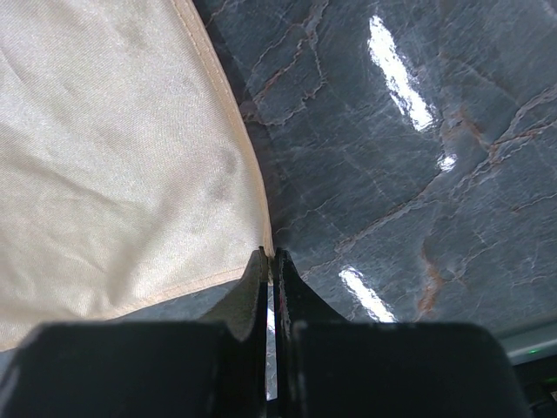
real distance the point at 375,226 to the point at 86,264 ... 14cm
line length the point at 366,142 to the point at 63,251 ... 15cm
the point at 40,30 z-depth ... 11cm
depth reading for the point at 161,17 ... 11cm
